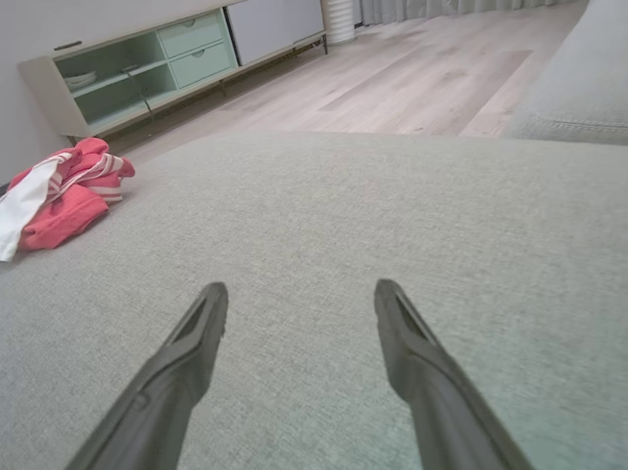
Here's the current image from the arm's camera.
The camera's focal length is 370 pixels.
In this image, the depth of the spot at pixel (525, 405) is roughly 132 millimeters.
The distance between the lens and the spot at pixel (96, 161) is 393 millimeters.
Subtracting the depth of the spot at pixel (400, 376) from that of the spot at pixel (550, 144) gives 222 millimeters.
The camera is separated from the spot at pixel (419, 88) by 1768 millimeters.
Between the spot at pixel (402, 115) and the spot at pixel (73, 307), the one more in the foreground is the spot at pixel (73, 307).
